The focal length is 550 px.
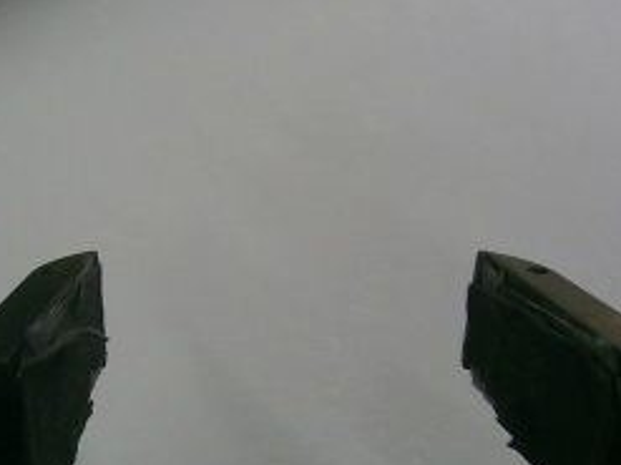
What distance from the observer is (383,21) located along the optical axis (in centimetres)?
28.7

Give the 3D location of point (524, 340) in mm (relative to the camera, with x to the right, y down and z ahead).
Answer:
(31, 16, 84)

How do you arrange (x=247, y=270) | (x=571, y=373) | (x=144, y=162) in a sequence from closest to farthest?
(x=571, y=373)
(x=247, y=270)
(x=144, y=162)

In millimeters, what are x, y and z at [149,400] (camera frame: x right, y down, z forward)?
(-55, 58, 180)

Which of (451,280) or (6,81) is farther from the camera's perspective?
(6,81)

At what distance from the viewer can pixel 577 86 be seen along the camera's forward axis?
10.57 inches

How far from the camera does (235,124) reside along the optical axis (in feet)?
0.81

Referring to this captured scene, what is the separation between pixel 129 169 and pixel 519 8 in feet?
0.70

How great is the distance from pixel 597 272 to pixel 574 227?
0.065ft

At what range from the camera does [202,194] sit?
0.740 feet

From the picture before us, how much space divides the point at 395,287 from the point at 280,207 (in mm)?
56

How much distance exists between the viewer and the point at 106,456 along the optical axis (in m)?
0.17

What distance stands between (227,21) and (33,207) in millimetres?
138

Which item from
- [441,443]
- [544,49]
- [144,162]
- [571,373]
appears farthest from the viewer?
[544,49]

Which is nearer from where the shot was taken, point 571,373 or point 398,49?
point 571,373

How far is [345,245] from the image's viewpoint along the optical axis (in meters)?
0.22

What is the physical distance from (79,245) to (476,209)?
16.0 cm

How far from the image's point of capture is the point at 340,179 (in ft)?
0.76

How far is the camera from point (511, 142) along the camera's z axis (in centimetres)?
24.8

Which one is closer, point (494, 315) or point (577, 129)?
point (494, 315)

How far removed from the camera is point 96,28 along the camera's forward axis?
0.908 feet

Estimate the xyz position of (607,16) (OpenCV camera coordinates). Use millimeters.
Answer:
(145, -107, 296)

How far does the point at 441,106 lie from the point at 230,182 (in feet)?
0.34
